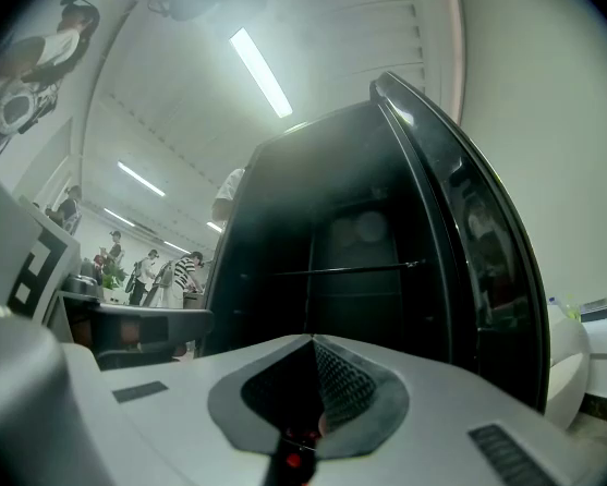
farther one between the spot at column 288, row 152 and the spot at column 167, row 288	spot at column 167, row 288
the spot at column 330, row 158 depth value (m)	0.4
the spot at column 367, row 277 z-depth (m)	0.4
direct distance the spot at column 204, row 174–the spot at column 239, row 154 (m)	0.9
